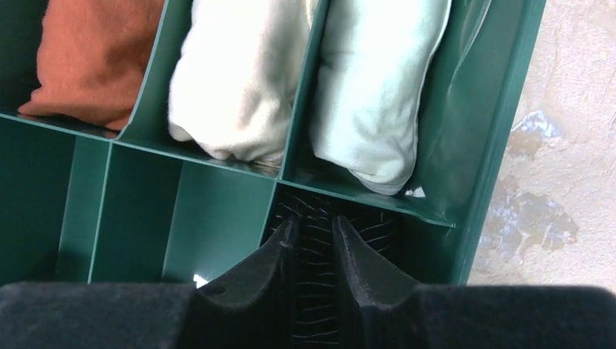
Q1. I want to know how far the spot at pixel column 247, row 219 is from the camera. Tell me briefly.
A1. The spot at pixel column 247, row 219 sits 18.9 centimeters from the camera.

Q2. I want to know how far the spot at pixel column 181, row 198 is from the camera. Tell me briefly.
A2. The spot at pixel column 181, row 198 sits 19.1 centimeters from the camera.

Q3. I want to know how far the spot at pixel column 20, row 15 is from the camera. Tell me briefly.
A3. The spot at pixel column 20, row 15 sits 14.2 centimeters from the camera.

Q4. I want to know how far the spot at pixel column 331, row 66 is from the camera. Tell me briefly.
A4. The spot at pixel column 331, row 66 sits 14.9 centimeters from the camera.

